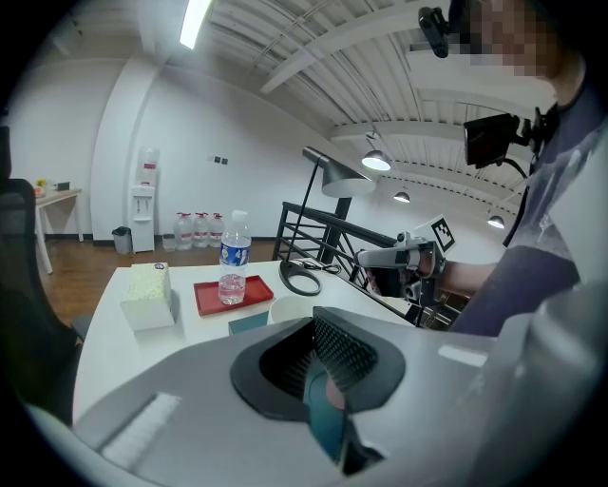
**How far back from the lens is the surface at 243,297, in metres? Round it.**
0.34 m

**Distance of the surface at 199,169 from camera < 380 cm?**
Yes

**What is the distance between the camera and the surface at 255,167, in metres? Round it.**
2.32 m

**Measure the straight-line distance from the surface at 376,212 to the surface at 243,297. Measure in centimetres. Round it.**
526 cm

